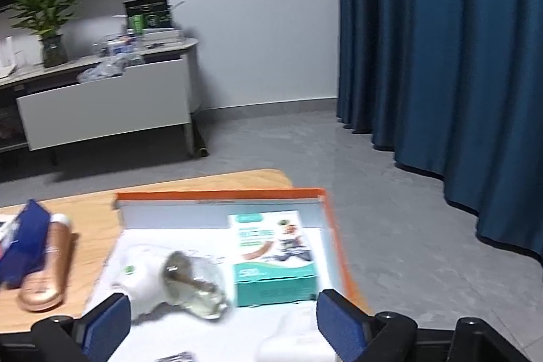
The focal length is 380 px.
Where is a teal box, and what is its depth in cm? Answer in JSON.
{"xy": [273, 262], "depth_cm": 32.0}
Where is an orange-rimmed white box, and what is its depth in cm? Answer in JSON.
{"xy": [190, 222], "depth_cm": 41.6}
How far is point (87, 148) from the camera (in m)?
1.663
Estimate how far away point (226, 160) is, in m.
1.476
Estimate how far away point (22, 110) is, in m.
1.177
